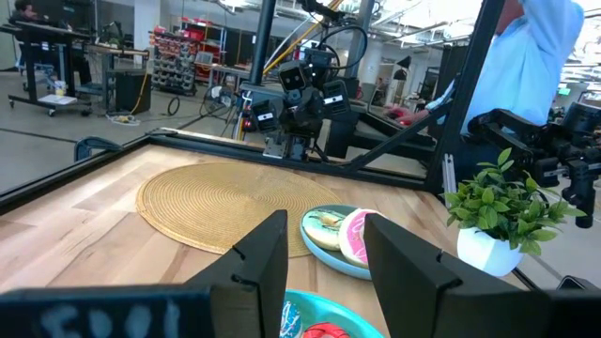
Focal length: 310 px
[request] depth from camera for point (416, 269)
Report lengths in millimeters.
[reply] That's 70 millimeters.
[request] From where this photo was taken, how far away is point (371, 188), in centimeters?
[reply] About 71.7 centimeters from the camera.
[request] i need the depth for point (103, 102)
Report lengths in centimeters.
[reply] 351.7 centimeters or so.
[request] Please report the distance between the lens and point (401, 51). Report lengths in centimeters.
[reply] Somewhere near 395.3 centimeters.
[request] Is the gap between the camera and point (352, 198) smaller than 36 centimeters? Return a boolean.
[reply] False
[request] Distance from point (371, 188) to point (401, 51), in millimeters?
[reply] Roughly 3789 millimeters.
